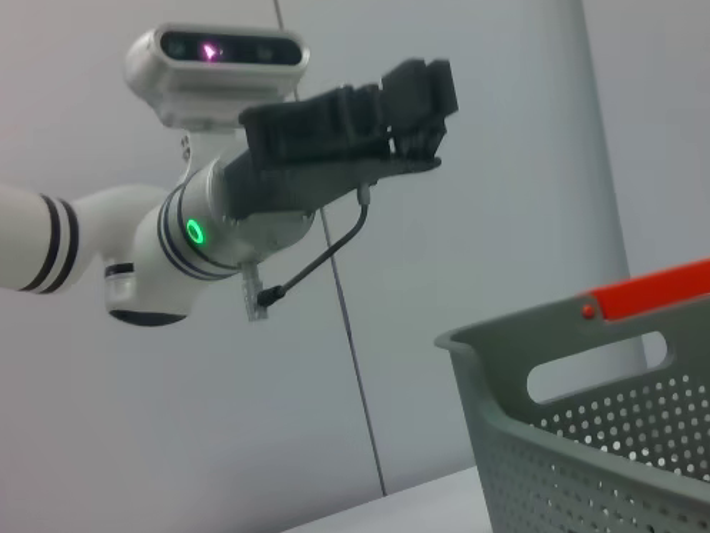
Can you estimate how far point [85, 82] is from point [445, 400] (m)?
0.45
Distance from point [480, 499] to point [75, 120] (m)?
0.49
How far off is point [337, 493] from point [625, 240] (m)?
0.39
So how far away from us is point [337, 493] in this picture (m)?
0.85
